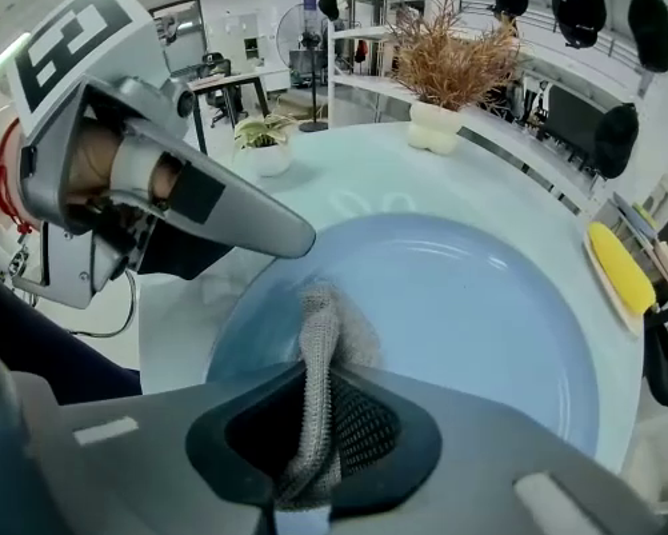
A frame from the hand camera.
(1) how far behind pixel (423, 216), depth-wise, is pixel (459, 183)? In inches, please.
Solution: 4.2 inches.
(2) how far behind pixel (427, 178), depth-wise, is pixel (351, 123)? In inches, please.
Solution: 69.7 inches.
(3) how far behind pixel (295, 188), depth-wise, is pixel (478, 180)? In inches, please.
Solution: 1.5 inches.
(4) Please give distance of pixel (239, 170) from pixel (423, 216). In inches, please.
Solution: 10.1 inches.
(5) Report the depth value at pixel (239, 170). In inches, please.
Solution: 10.2 inches.
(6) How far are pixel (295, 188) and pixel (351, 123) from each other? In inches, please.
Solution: 94.6 inches.
